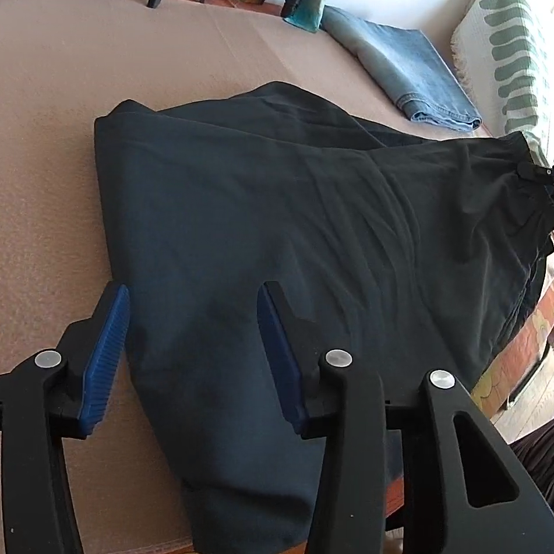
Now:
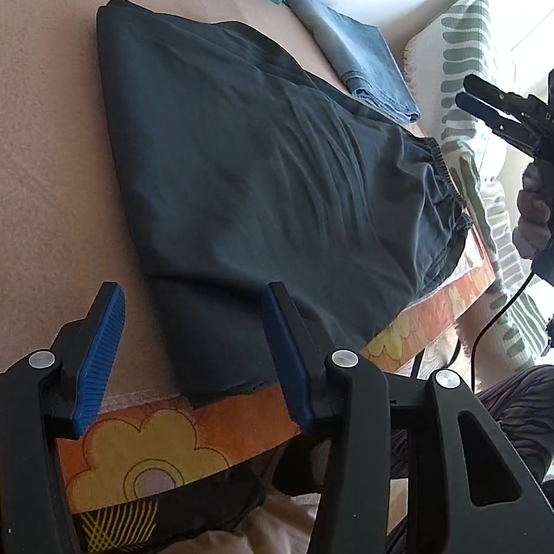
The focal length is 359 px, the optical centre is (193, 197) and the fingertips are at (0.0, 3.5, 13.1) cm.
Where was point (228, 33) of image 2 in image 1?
[267, 102]
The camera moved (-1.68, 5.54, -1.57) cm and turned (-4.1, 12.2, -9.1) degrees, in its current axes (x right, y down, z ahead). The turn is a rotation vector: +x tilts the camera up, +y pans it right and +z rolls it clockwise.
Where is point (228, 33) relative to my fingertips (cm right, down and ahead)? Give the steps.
Same point in image 1: (267, 102)
Lens distortion: too large to triangulate
Depth by eye ≈ 30.0 cm
Right of the camera ≈ 3.1 cm
Down from the camera ≈ -14.9 cm
From the fingertips = (right, down, depth) - fingertips = (3.1, -14.9, 30.0) - (0.0, 3.5, 13.1) = (3.1, -18.4, 16.9) cm
Between the fingers? no
